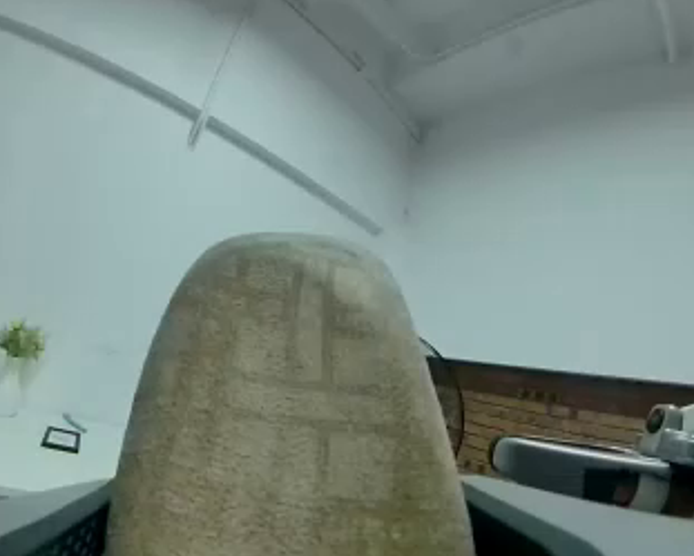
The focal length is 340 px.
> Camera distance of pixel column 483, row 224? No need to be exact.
1.9m
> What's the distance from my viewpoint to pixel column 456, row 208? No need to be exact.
2.0m
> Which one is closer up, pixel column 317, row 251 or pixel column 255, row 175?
Pixel column 317, row 251
